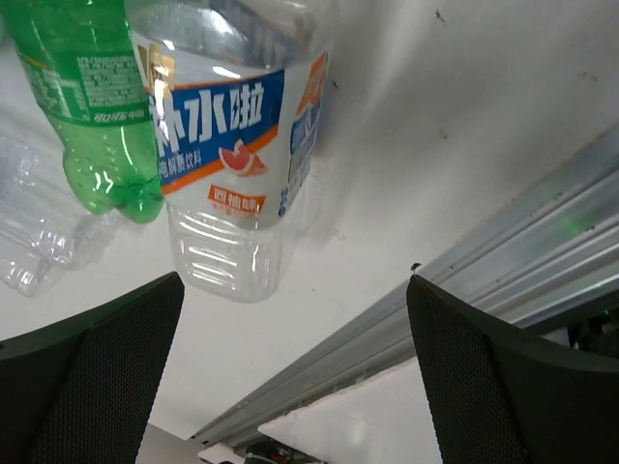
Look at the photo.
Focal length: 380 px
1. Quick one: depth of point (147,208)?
About 8.1 inches from the camera.
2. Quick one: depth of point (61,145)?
About 10.3 inches from the camera.
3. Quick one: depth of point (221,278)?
About 8.0 inches from the camera.
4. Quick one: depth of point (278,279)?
About 11.7 inches from the camera.
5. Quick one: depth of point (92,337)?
About 3.5 inches from the camera.
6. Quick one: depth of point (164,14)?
About 4.6 inches from the camera.
